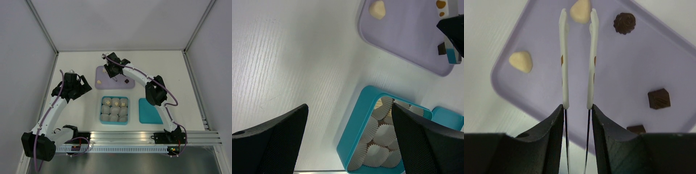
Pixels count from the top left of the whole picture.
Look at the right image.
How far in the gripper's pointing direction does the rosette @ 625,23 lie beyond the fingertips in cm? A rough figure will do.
11
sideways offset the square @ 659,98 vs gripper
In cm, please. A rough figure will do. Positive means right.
12
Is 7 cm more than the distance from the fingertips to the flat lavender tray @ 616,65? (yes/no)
No
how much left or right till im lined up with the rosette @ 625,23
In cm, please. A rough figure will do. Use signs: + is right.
6
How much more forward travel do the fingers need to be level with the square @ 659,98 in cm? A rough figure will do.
4
